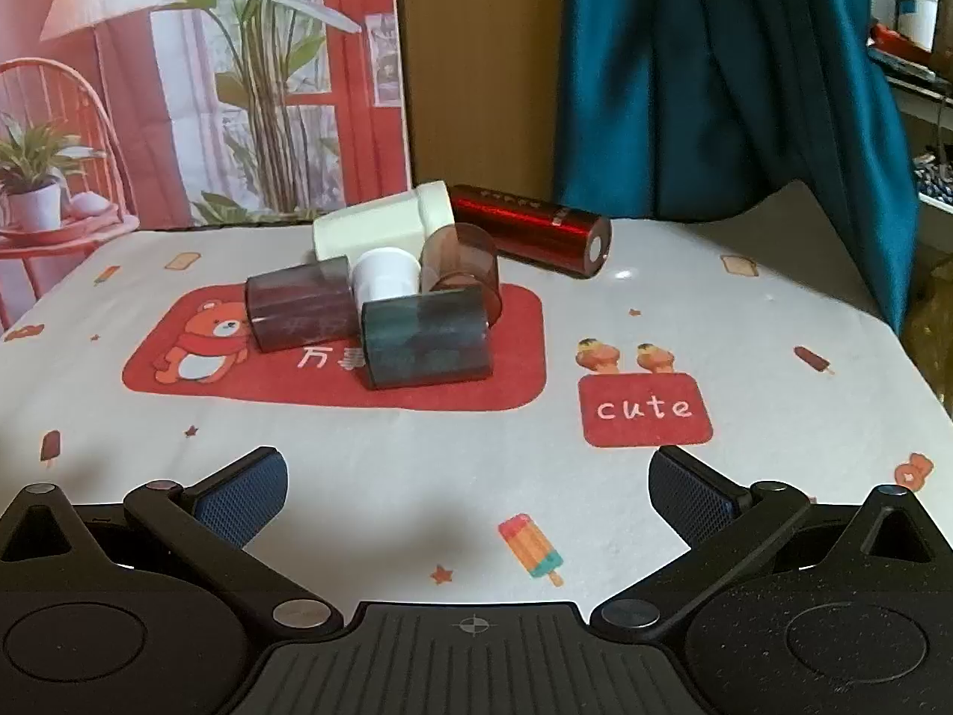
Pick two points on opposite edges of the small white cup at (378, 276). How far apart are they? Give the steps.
Actual size: about 6.1 cm
Opposite edges: (351, 285), (419, 263)
Size in the image = sqrt((419 - 351)^2 + (285 - 263)^2) = 71 px
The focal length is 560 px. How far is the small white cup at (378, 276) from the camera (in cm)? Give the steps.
Distance from the camera = focal length * actual size / size in the image = 560 * 6.1 / 71 = 48.1 cm
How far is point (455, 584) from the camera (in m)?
0.277
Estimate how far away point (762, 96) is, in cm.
46.7
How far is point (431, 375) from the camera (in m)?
0.400
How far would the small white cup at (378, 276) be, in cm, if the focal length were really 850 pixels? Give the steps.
Distance from the camera = focal length * actual size / size in the image = 850 * 6.1 / 71 = 73.0 cm
